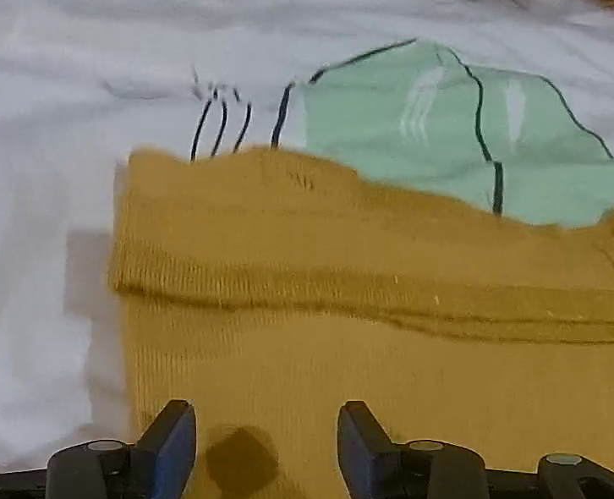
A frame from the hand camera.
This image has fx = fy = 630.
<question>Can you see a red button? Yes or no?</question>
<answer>no</answer>
<question>Depth check: which is nearer the camera, the spot at pixel (x=101, y=130) or the spot at pixel (x=516, y=315)?</question>
<answer>the spot at pixel (x=516, y=315)</answer>
<question>Give me the range from the camera to the spot at pixel (x=416, y=68). A rough figure will do.</question>
<answer>42 centimetres</answer>
<question>Estimate the camera's range to the mustard garment at (x=446, y=353). A rough figure will do. Not visible? Then just say "can't see it".</question>
<answer>23 centimetres</answer>
